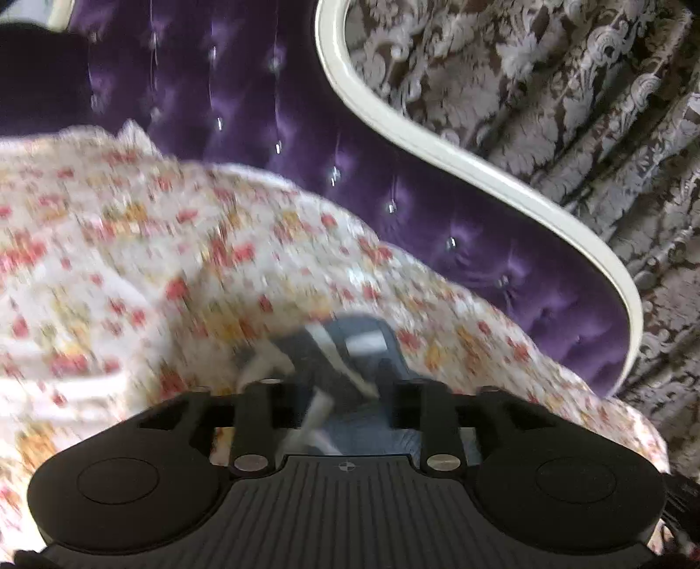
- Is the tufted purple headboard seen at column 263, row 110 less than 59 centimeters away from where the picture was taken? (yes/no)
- Yes
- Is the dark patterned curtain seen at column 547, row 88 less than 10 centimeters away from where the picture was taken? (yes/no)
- No
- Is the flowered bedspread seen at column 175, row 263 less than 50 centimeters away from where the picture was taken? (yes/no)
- Yes
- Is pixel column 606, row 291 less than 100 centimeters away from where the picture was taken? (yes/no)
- Yes
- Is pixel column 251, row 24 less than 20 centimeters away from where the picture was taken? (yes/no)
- No
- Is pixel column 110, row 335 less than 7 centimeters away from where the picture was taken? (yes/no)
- No
